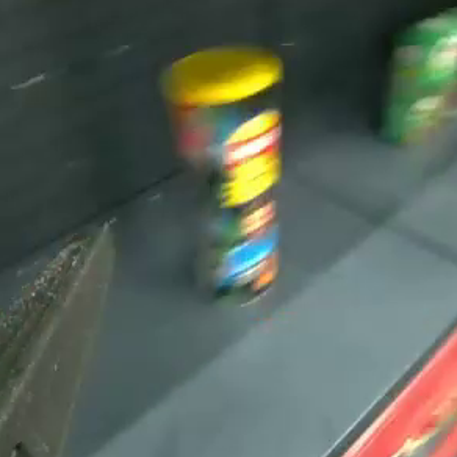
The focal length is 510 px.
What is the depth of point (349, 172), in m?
0.600
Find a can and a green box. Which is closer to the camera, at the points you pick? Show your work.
Can: at (218, 83), depth ≈ 32.6 cm
Green box: at (437, 44), depth ≈ 56.6 cm
Depths: 32.6 < 56.6
Answer: can
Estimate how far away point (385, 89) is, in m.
0.712
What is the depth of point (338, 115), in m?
0.665
